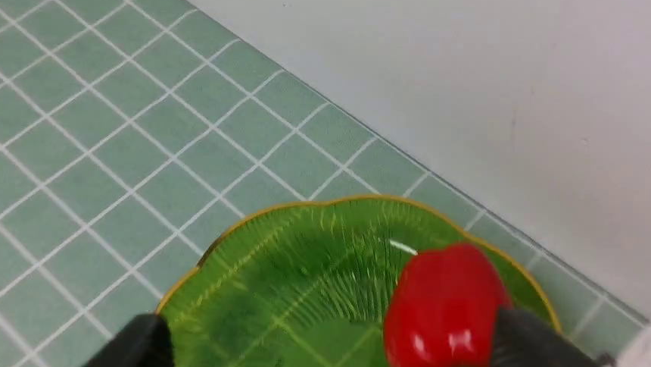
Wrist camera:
How distant is the plate at (294, 299) from pixel (603, 141)? Answer in a sentence.

The segment joining pixel (603, 141) and the plate at (294, 299) has a length of 0.199 meters.

Depth to pixel (467, 17), please. Tell me briefly.

Pixel (467, 17) is at a depth of 0.351 meters.

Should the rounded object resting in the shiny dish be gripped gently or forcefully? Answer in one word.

Gently

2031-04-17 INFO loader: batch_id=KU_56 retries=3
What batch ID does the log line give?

KU_56

Depth of the plate at (294, 299) from the viewer? Tell me briefly.

The plate at (294, 299) sits 0.429 meters from the camera.

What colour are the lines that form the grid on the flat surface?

The grid lines are white.

Distance of pixel (639, 315) from the lens? Tell me briefly.

The camera is separated from pixel (639, 315) by 0.450 meters.

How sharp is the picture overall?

Soft and somewhat blurry

